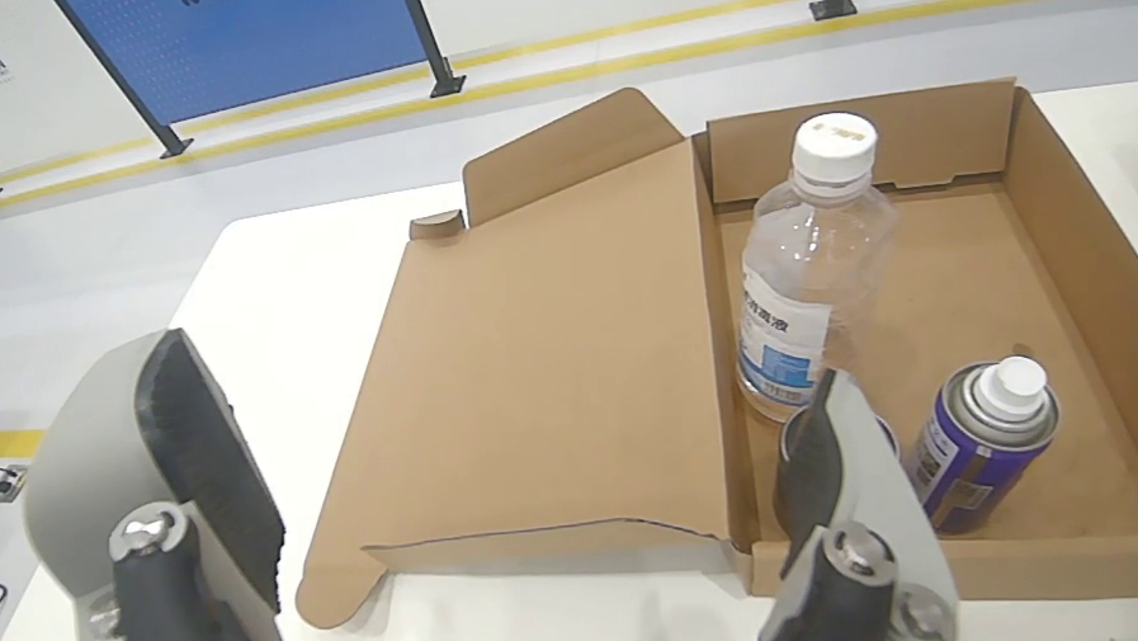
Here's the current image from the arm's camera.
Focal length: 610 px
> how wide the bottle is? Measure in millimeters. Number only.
59
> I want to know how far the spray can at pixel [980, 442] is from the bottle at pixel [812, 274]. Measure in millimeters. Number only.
93
